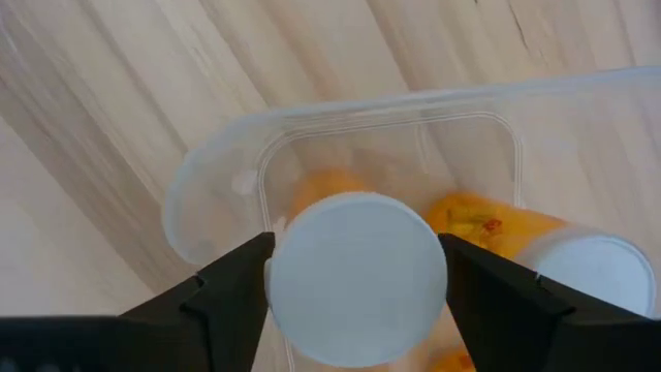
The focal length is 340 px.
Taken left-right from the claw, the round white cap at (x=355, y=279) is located 0.3 centimetres left.
